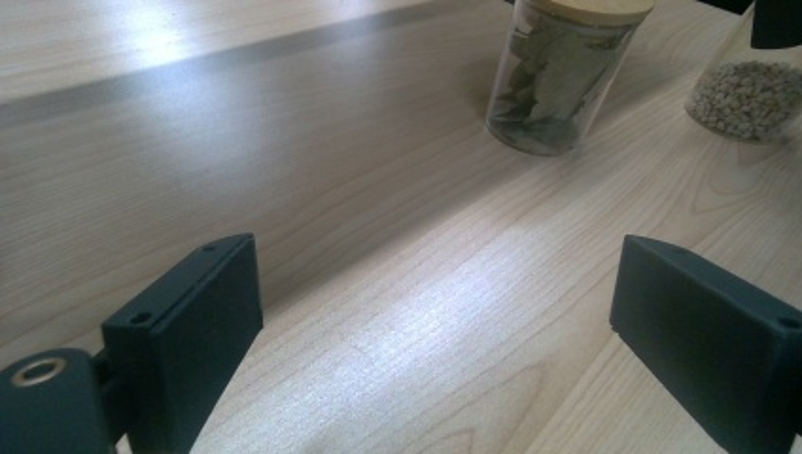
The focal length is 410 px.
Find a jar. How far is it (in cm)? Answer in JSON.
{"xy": [570, 36], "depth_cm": 19.5}
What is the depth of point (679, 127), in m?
0.282
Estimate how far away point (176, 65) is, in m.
0.285
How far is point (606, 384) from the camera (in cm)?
15.6
